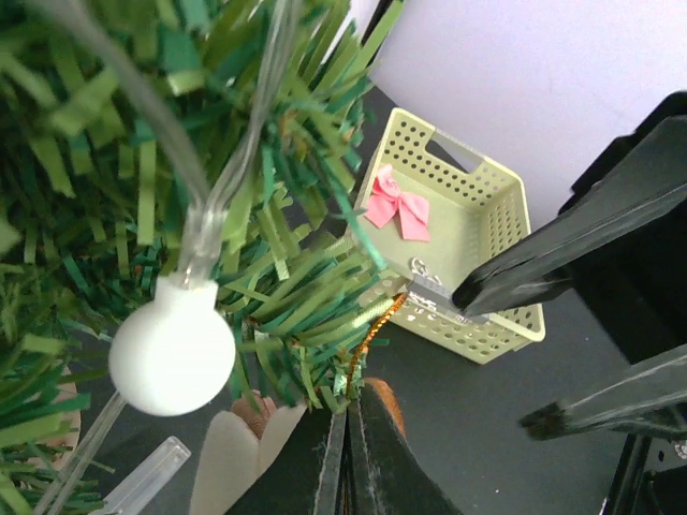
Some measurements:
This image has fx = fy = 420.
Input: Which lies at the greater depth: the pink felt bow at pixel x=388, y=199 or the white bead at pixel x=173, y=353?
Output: pink felt bow
